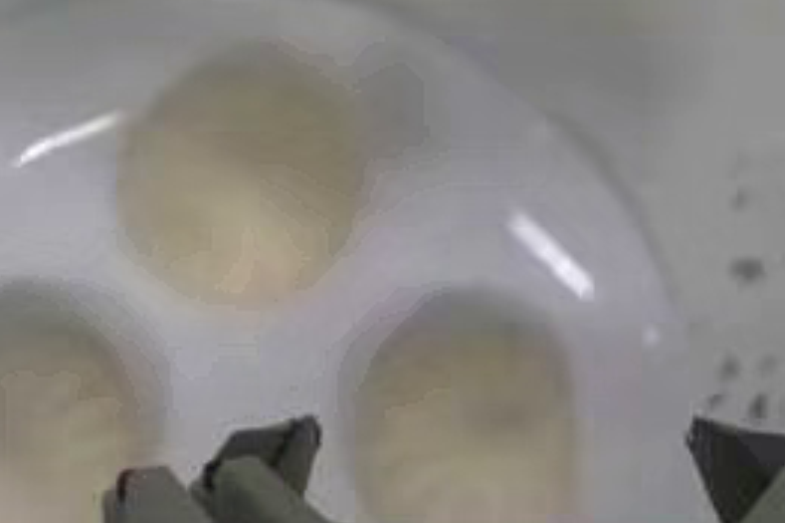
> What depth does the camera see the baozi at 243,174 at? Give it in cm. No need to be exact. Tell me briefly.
The baozi at 243,174 appears at a camera distance of 34 cm.
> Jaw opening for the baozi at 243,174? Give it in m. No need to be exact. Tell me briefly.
A gripper closing on the baozi at 243,174 needs an opening of about 0.08 m.
